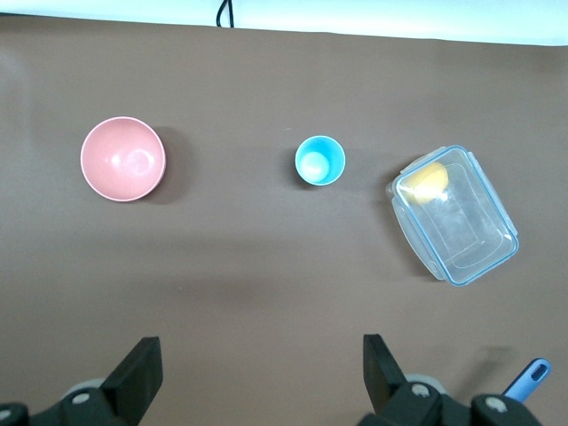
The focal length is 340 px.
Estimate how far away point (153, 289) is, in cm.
59.9
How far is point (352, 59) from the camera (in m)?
0.604
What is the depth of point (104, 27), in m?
0.595
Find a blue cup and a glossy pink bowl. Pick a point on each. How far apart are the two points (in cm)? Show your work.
Blue cup: at (320, 155), depth ≈ 59.9 cm
Glossy pink bowl: at (122, 154), depth ≈ 58.2 cm
Gap across the image ≈ 33.8 cm
Depth gap = 59.9 − 58.2 = 1.7 cm
Distance = √(gap across the image² + depth gap²) = √(33.8² + 1.7²) = 33.8 cm
